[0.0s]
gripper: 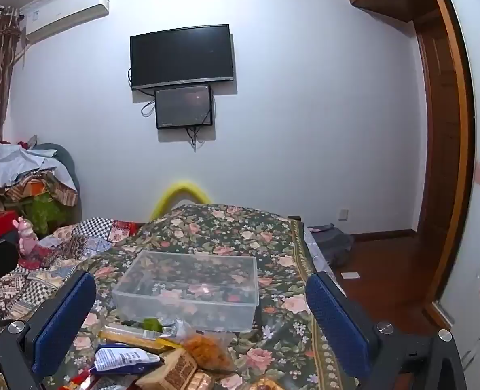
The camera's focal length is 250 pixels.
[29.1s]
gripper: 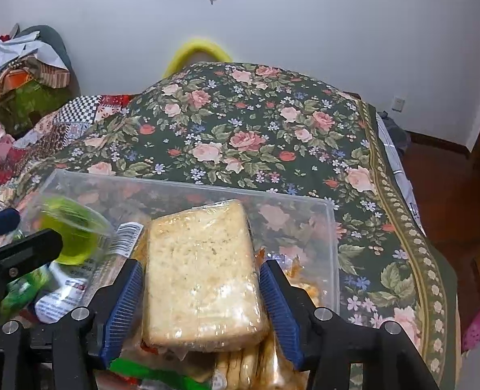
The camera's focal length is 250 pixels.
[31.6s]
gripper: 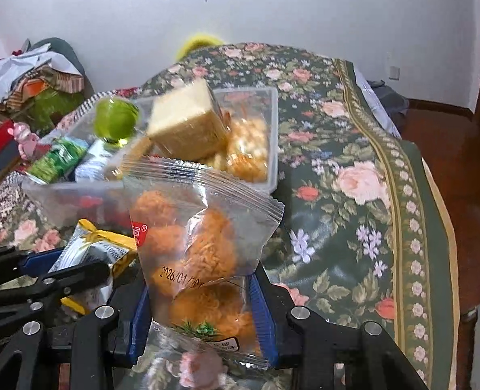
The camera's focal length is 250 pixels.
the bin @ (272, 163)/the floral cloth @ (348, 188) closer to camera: the bin
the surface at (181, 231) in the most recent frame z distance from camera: 0.10 m
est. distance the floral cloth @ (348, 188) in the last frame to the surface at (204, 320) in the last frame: 0.18 m
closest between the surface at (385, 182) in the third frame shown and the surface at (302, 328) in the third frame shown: the surface at (302, 328) in the third frame shown
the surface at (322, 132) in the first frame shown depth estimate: 1.76 m
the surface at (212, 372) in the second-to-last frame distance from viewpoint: 0.12 m
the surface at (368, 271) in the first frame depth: 1.57 m
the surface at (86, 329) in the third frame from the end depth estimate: 0.35 m
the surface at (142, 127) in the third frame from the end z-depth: 1.67 m
